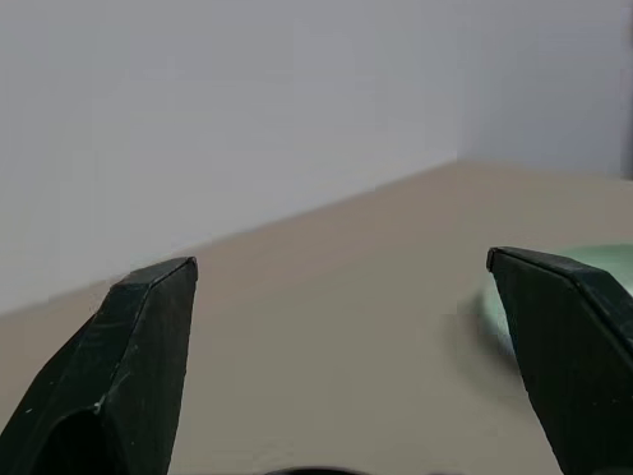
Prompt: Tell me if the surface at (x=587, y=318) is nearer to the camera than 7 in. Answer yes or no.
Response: yes

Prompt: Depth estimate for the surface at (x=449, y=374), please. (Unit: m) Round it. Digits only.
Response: 0.37

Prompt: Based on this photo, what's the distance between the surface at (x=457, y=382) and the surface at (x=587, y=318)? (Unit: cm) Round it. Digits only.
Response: 30

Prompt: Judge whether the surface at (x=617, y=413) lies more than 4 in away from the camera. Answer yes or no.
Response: no

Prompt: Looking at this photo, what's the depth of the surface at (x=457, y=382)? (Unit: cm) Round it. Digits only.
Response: 36

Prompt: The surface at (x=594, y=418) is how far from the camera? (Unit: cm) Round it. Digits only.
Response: 7

